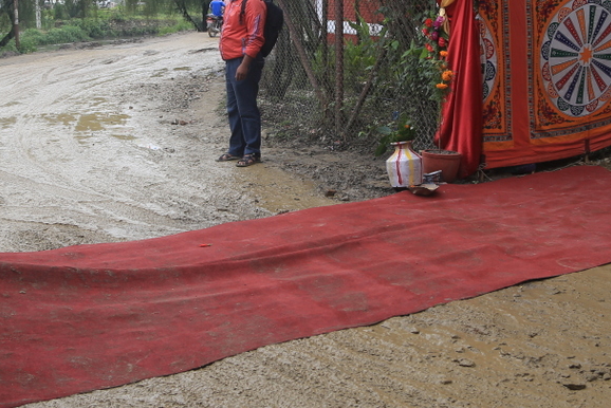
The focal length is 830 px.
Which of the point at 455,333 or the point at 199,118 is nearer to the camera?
the point at 455,333

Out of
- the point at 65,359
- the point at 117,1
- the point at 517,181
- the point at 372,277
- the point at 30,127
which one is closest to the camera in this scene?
the point at 65,359

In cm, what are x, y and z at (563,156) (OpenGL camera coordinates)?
(243, 45, -786)

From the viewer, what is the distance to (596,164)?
7.87 meters

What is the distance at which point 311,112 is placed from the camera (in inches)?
391

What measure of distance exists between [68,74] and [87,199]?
11.0m

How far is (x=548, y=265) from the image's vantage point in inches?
206

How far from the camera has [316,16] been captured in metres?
9.81

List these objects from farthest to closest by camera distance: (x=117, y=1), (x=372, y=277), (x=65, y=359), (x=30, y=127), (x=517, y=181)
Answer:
1. (x=117, y=1)
2. (x=30, y=127)
3. (x=517, y=181)
4. (x=372, y=277)
5. (x=65, y=359)

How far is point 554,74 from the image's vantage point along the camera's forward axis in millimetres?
7635

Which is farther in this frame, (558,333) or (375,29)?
(375,29)

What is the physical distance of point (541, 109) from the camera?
7.64 meters

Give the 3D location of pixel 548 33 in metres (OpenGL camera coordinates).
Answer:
(2.21, 1.56, -7.51)

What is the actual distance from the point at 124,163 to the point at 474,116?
355cm

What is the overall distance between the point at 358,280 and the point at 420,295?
393 millimetres

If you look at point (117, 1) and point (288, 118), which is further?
point (117, 1)

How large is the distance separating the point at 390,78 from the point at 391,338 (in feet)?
15.2

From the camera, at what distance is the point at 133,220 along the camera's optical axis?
21.1 ft

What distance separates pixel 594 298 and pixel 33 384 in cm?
300

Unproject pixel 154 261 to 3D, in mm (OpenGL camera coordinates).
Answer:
(-914, -341, -5114)

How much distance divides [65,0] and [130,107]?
2100 cm

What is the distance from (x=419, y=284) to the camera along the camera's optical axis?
492cm

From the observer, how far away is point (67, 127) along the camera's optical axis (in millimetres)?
10682
